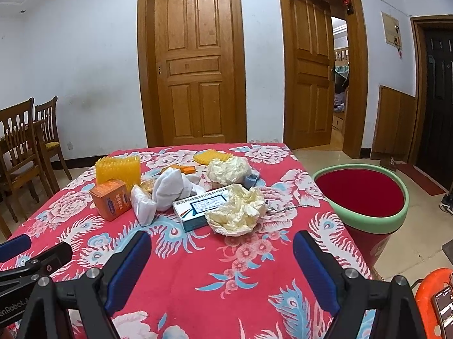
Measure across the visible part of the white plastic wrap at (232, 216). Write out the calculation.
True size ~ 7.3 cm
Opposite edges: (218, 233), (257, 188)
Size in pixels = sqrt((257 - 218)**2 + (233 - 188)**2) = 60 px
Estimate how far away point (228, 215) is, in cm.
22.2
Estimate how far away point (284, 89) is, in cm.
159.8
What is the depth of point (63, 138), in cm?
182.2
